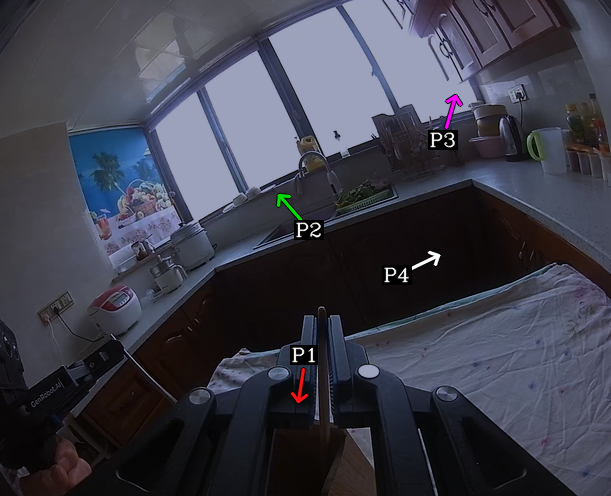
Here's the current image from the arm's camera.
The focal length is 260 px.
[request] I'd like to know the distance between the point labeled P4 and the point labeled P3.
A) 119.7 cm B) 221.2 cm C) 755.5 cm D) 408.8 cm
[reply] A) 119.7 cm
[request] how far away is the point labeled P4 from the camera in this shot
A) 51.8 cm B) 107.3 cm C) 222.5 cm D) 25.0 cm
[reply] B) 107.3 cm
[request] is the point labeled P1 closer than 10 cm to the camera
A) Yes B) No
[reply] A) Yes
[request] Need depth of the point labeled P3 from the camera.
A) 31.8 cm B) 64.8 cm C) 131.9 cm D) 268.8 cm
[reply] C) 131.9 cm
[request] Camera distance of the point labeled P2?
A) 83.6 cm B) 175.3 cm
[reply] B) 175.3 cm
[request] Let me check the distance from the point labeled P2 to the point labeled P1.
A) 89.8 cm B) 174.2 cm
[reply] B) 174.2 cm
